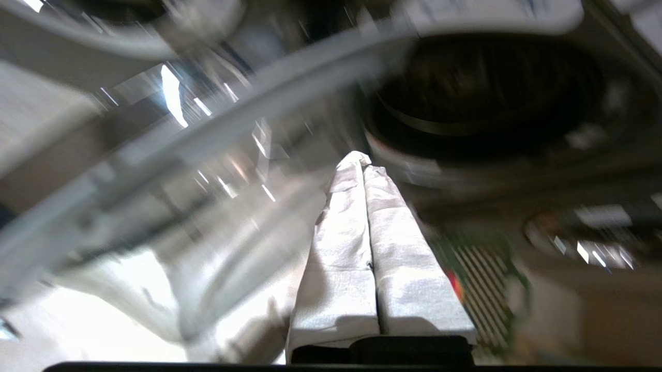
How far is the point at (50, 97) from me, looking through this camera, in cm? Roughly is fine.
Maybe 84 cm.
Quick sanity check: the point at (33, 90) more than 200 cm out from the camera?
no
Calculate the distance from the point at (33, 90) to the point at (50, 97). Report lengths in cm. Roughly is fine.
They're about 4 cm apart.
